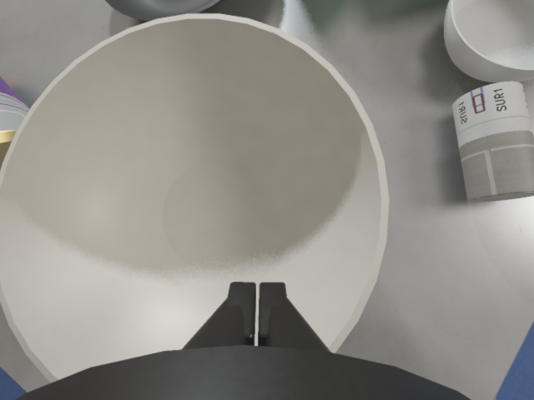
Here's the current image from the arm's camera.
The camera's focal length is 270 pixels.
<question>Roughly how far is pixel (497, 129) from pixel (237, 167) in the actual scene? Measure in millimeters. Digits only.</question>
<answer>151</answer>
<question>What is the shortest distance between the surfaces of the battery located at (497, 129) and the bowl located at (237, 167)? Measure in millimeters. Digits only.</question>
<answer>70</answer>
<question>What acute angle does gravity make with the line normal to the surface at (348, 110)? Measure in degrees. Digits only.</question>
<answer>81</answer>
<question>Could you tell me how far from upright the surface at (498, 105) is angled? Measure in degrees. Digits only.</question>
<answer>73</answer>
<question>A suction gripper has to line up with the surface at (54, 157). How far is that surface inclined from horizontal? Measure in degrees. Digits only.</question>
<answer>69</answer>
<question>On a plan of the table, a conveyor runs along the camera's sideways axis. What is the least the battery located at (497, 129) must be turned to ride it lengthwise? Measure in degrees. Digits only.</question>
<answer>88</answer>
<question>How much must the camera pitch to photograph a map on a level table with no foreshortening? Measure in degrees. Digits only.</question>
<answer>12</answer>
